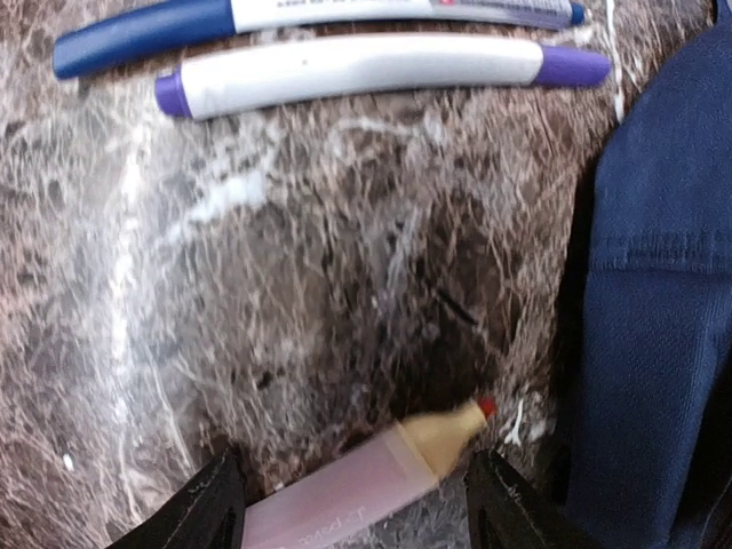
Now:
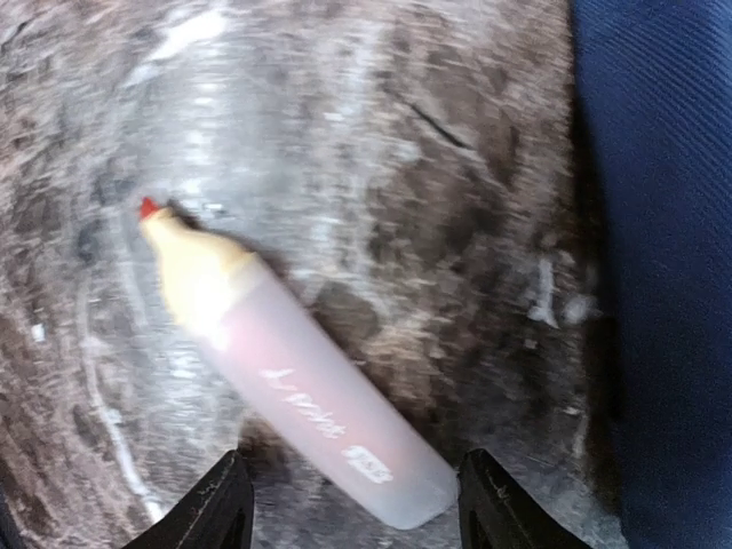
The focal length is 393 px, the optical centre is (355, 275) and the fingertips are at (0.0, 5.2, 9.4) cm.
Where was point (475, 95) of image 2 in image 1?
[489, 278]
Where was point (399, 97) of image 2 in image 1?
[428, 283]
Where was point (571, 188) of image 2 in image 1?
[547, 346]
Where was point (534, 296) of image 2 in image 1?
[508, 427]
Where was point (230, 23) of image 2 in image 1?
[274, 189]
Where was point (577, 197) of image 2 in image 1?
[550, 352]
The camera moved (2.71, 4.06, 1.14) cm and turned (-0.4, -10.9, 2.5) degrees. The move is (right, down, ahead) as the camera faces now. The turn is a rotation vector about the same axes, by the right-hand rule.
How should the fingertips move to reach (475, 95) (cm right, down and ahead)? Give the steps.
Same point in image 1: (489, 278)
Lens distortion: too large to triangulate
Depth ≈ 8.3 cm
Right of the camera ≈ 2.8 cm
Down from the camera ≈ -4.2 cm
Offset = (right, down, depth) - fingertips = (2.8, -4.2, 8.3) - (0.0, 5.2, 9.4) = (2.8, -9.4, -1.1) cm
Would the fingertips close on that exact spot? no
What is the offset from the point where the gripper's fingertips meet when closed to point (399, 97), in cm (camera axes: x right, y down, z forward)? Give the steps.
Same point in image 1: (428, 283)
Lens distortion: too large to triangulate
Depth ≈ 8.2 cm
Right of the camera ≈ 1.0 cm
Down from the camera ≈ -4.0 cm
Offset = (right, down, depth) - fingertips = (1.0, -4.0, 8.2) - (0.0, 5.2, 9.4) = (1.0, -9.2, -1.2) cm
Would the fingertips close on that exact spot? no
